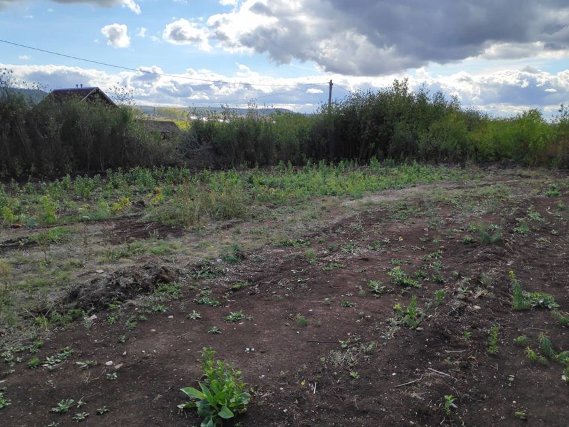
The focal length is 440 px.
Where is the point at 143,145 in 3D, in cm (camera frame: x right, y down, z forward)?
(-426, -207, 1327)

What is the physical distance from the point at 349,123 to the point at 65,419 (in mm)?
14965

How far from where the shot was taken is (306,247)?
5377mm

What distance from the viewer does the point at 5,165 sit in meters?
11.5

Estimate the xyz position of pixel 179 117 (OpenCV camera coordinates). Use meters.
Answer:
(-3.94, -3.62, 16.43)

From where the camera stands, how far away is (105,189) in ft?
33.0

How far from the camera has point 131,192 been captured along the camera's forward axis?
965 cm

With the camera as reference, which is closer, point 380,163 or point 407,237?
point 407,237

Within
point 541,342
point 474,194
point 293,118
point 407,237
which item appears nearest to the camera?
point 541,342

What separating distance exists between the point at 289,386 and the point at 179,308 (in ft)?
4.82

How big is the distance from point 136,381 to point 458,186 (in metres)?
8.45

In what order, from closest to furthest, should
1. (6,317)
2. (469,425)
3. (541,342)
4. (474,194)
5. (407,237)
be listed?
1. (469,425)
2. (541,342)
3. (6,317)
4. (407,237)
5. (474,194)

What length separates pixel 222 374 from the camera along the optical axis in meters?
2.64

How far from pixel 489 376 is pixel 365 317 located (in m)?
1.02

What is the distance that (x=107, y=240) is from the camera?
589cm

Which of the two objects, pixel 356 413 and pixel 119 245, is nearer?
pixel 356 413

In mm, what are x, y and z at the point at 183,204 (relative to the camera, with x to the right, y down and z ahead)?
(-1632, -147, 7112)

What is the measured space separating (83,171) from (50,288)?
934 centimetres

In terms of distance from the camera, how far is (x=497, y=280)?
13.3 feet

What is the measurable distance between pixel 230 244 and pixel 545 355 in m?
3.69

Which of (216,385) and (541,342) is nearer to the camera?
(216,385)

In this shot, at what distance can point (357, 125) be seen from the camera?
53.1ft

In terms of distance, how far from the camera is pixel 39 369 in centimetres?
298
